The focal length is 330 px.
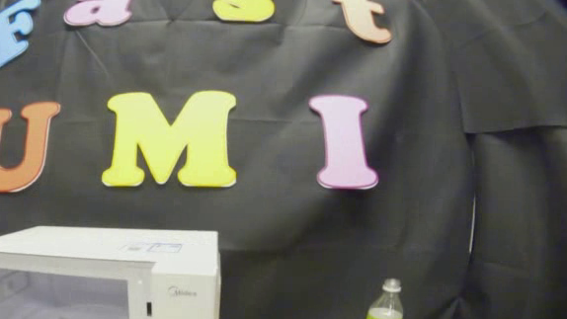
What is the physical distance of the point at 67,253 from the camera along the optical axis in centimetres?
34.7

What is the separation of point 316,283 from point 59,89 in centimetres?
94.5

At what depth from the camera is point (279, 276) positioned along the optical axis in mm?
775

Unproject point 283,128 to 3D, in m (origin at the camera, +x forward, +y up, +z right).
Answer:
(0.853, 0.093, 0.002)

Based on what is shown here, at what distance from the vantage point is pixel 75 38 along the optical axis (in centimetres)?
76.8

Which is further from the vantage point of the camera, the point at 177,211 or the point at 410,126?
the point at 410,126

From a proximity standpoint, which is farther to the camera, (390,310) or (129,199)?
(129,199)

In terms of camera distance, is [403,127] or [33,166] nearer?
[33,166]

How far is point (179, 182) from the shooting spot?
2.558 feet

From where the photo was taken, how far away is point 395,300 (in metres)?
0.458

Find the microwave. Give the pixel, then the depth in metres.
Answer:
(103, 307), 0.521 metres

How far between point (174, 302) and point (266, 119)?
0.621m

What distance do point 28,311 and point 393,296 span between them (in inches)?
26.78

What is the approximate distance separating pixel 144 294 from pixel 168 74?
0.697 metres

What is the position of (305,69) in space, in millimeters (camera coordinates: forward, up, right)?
(896, 298, 80)

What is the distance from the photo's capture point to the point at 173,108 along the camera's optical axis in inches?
32.01

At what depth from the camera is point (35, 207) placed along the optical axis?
0.642 metres

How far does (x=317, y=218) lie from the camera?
2.674 feet
